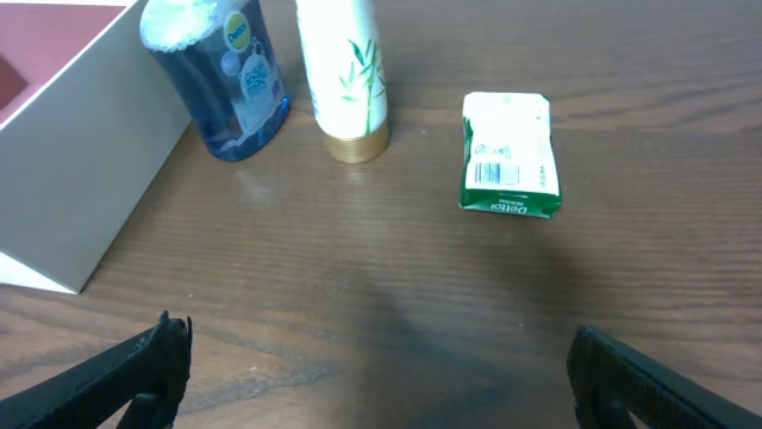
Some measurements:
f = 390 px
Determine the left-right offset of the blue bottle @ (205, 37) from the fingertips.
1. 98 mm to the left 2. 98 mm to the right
1
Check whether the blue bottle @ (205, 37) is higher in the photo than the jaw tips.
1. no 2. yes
2
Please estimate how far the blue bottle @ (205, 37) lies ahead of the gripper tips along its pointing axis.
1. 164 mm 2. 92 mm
1
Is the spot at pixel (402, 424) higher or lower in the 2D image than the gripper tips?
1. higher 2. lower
2
